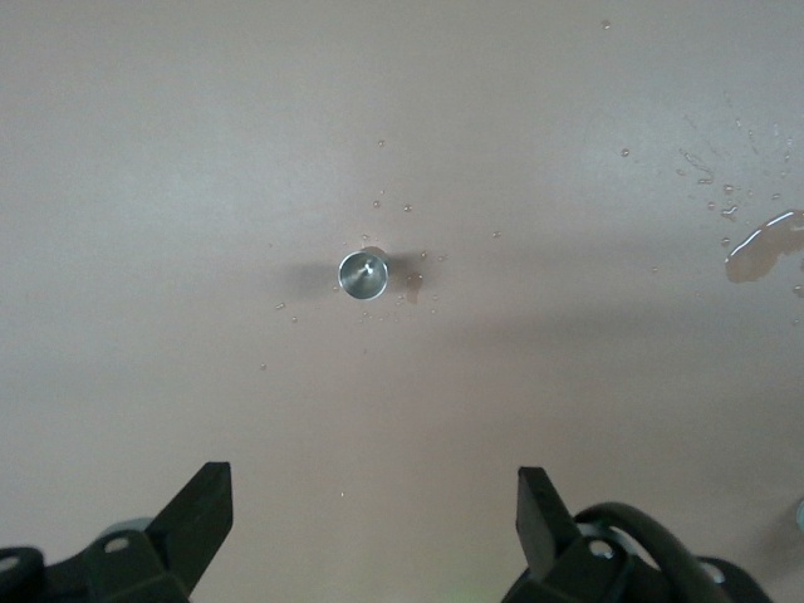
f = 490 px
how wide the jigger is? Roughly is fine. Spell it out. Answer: Five centimetres.
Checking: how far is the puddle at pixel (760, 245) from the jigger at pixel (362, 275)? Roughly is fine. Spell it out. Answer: Forty-nine centimetres.
